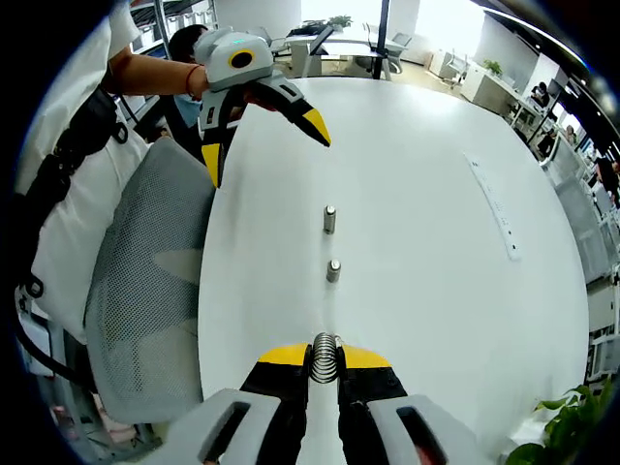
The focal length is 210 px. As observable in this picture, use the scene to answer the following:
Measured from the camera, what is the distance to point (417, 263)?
0.282 metres

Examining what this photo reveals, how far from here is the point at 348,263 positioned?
284 mm

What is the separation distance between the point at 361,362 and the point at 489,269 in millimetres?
346

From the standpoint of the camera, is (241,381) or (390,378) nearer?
(390,378)

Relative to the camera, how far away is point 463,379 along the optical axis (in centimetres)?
20.7

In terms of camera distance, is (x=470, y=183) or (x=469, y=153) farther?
(x=469, y=153)

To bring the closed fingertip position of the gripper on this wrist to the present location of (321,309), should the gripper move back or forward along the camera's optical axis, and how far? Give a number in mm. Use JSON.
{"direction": "forward", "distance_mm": 134}

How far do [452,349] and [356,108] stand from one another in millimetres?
577

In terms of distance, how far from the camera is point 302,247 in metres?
0.294

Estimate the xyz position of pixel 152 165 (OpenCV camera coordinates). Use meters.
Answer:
(-0.269, -0.134, 0.233)

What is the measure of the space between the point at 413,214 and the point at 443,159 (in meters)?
0.204

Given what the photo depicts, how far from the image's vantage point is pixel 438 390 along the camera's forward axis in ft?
0.674

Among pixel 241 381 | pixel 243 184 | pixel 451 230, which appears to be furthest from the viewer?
pixel 243 184

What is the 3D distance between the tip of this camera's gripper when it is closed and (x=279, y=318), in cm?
14.4

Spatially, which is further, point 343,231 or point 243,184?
point 243,184

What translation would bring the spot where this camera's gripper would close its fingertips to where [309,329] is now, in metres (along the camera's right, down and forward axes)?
(-0.015, 0.043, 0.124)

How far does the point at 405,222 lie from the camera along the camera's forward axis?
12.20 inches

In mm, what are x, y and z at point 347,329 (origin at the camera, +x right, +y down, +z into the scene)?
(37, 106, 249)

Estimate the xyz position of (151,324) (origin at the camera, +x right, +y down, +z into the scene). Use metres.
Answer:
(-0.230, 0.105, 0.200)

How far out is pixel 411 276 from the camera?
0.275 meters

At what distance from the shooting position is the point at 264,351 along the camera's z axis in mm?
238

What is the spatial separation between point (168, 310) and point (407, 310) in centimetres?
34.5

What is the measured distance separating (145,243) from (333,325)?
0.297m

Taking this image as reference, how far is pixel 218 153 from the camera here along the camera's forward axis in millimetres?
173

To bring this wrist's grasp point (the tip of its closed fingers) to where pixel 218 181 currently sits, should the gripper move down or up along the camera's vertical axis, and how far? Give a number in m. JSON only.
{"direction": "up", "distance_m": 0.129}

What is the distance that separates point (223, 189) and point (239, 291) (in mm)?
194

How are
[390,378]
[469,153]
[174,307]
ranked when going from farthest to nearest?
[469,153] → [174,307] → [390,378]
